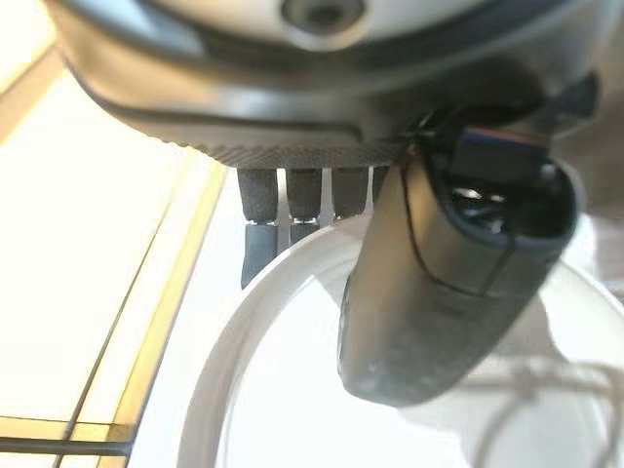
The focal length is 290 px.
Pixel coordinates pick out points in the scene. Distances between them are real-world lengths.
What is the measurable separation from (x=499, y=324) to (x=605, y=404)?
0.089 meters

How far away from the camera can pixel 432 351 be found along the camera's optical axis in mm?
68

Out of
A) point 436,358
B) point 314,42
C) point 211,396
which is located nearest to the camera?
point 314,42

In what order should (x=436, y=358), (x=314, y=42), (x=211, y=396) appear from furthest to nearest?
(x=211, y=396)
(x=436, y=358)
(x=314, y=42)

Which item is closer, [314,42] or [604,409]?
[314,42]

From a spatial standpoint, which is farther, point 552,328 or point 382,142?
point 552,328

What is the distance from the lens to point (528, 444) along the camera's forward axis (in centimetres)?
10.6

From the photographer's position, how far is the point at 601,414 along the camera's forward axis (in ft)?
0.343

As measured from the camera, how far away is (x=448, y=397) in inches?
4.36

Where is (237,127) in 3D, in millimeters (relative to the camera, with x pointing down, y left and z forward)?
(-25, 18, 61)

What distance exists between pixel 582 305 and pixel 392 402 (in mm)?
78

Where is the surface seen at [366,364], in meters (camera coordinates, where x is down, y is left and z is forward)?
(0.031, -0.011, 0.079)

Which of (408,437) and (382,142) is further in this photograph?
(408,437)

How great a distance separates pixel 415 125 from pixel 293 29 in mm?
27

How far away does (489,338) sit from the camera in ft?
0.209

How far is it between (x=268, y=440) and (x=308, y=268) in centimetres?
5.9

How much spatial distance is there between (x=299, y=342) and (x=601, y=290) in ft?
0.353

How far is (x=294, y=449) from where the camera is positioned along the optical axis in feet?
0.312

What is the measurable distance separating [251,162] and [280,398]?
0.078 metres

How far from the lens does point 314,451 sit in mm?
96

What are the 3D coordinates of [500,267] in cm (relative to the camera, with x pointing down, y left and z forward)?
(0.3, -2.8, 4.8)

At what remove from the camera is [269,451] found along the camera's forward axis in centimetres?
9.4

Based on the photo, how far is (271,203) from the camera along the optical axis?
0.118 metres
